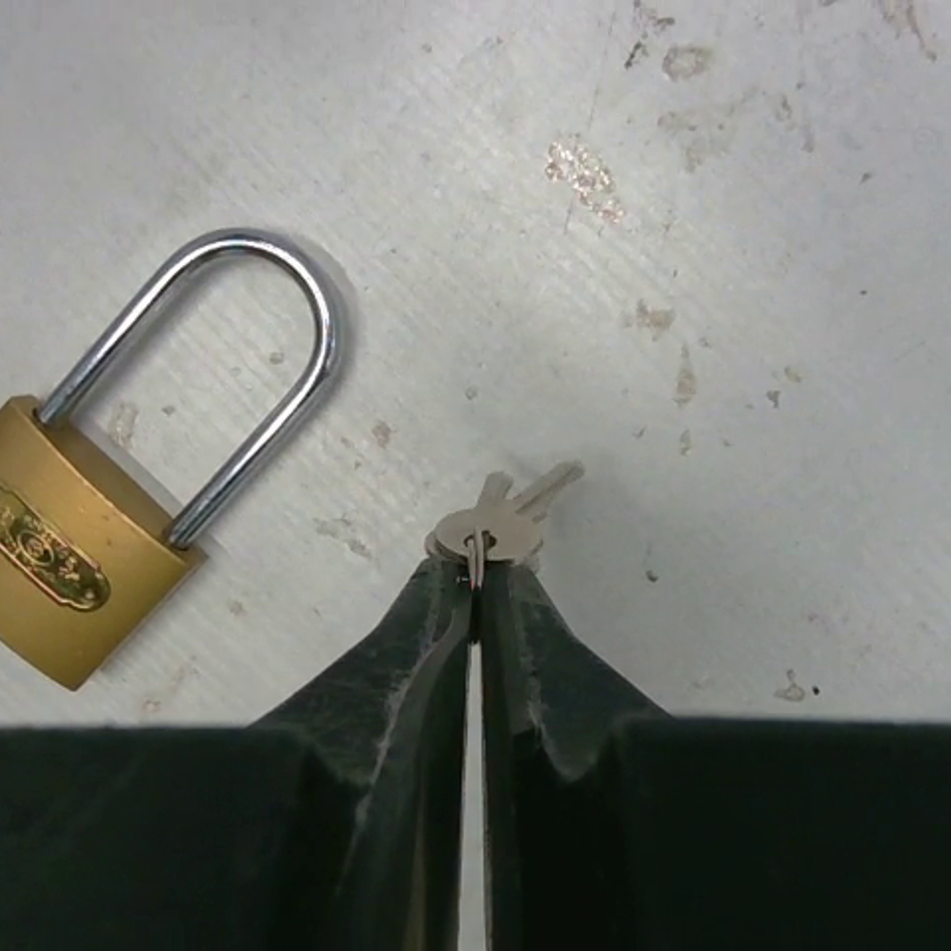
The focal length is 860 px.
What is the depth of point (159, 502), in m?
0.209
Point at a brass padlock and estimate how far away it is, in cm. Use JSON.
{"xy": [50, 545], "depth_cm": 19.7}
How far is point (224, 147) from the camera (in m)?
0.195
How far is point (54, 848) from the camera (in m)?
0.031
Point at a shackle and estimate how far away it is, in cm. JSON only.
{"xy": [236, 242], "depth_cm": 19.4}
